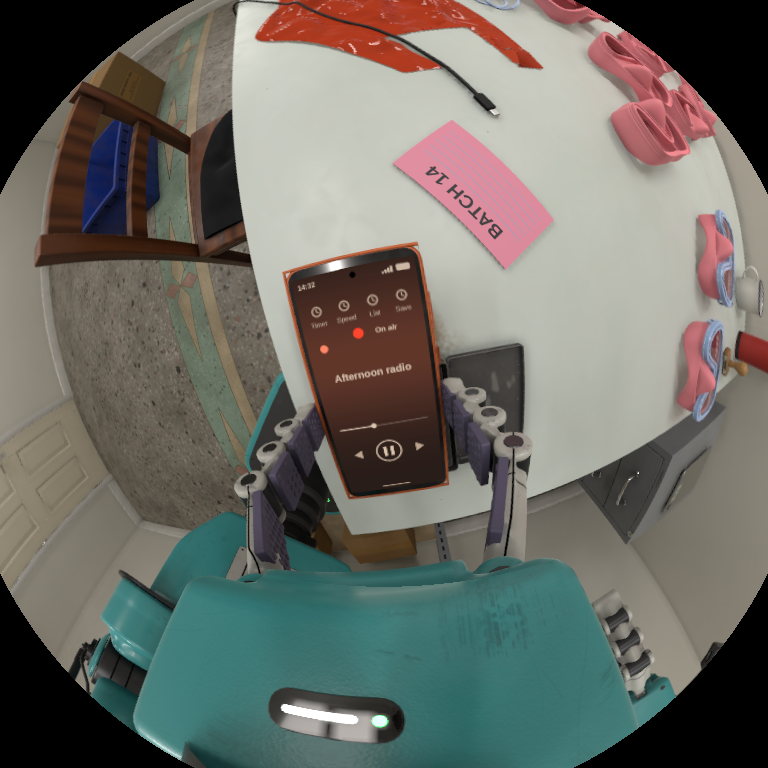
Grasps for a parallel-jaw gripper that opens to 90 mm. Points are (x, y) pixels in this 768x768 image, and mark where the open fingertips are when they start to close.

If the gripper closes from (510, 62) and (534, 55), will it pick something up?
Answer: Yes

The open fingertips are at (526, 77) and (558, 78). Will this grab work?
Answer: No

